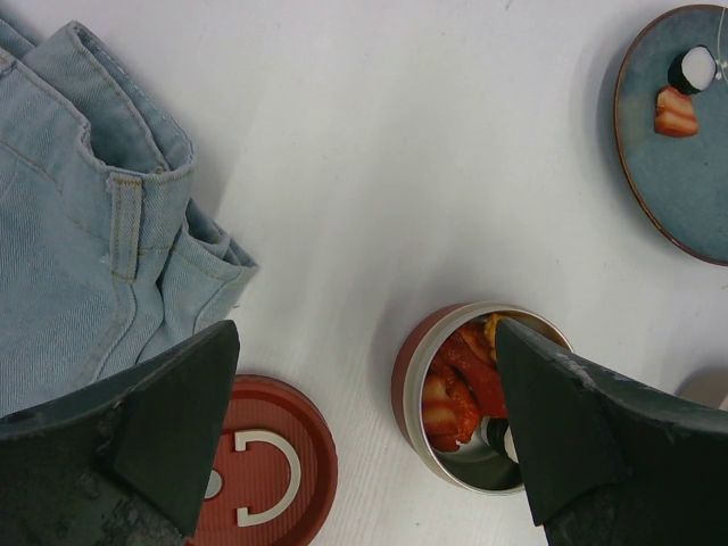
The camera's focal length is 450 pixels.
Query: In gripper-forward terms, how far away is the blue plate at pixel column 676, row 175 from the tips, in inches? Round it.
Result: Roughly 8 inches.
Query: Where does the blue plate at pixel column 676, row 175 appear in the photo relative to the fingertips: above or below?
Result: Above.
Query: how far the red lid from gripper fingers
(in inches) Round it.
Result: Roughly 6 inches.
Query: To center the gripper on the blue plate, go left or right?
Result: Right.
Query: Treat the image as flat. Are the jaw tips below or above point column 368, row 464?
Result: Above.
